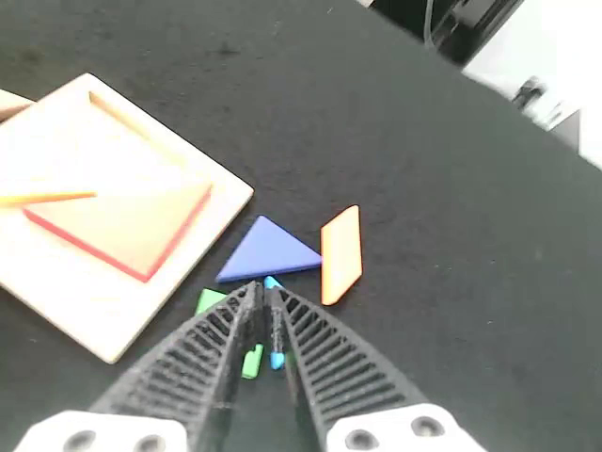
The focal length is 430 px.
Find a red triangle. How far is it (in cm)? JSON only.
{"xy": [133, 231], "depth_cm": 22.1}
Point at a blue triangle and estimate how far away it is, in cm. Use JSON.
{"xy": [268, 250], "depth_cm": 23.9}
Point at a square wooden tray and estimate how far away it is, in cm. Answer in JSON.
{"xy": [85, 132], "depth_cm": 23.6}
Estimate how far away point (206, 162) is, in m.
0.25
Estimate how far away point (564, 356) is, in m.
0.28
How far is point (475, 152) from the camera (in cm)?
34.4
